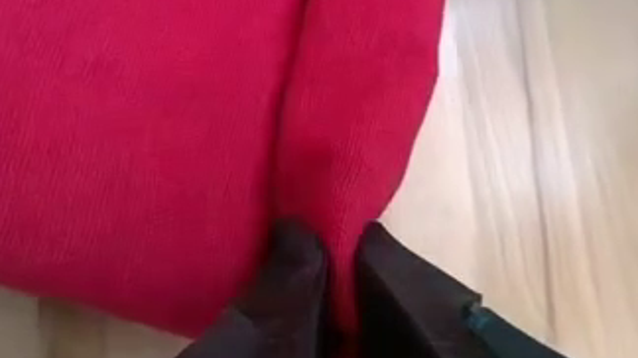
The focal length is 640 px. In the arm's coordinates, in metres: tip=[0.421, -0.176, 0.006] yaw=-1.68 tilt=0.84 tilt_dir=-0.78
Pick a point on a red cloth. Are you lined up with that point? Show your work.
Red cloth: pixel (38, 20)
Spot straight below the gripper: (323, 267)
Gap right in the image ~ -0.052 m
Gap up in the image ~ 0.032 m
Image right, in the arm's axes = (cos(yaw), sin(yaw)) = (cos(-1.68), sin(-1.68)) = (-0.109, -0.994)
Image up, in the arm's axes = (-sin(yaw), cos(yaw)) = (0.994, -0.109)
Move = gap right * image right + gap up * image up = -0.052 * (-0.109, -0.994) + 0.032 * (0.994, -0.109) = (0.037, 0.048) m
Target = tip + move = (0.421, -0.176) + (0.037, 0.048) = (0.458, -0.128) m
Length of the move = sqrt(0.037**2 + 0.048**2) = 0.061 m
Lined up (within 0.02 m)? 0.061 >= 0.02, so no
